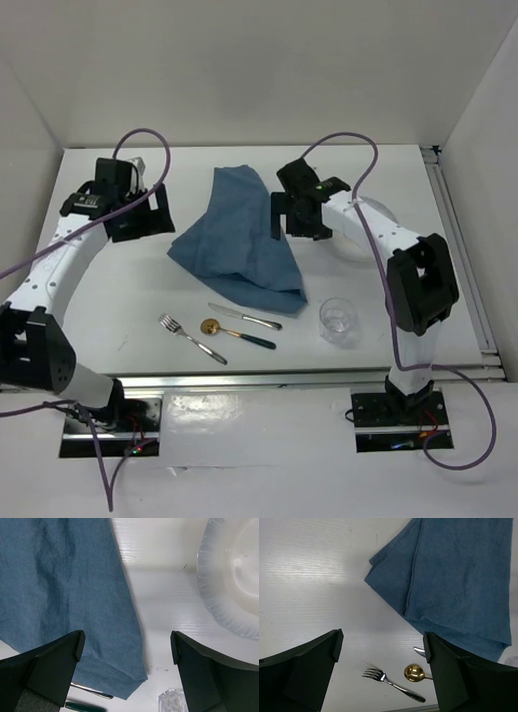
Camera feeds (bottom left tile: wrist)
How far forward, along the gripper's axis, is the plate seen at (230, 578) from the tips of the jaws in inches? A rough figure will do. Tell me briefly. It's 4 inches.
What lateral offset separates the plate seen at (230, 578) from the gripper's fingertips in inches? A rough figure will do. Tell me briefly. For the plate seen at (230, 578): 5 inches to the right.
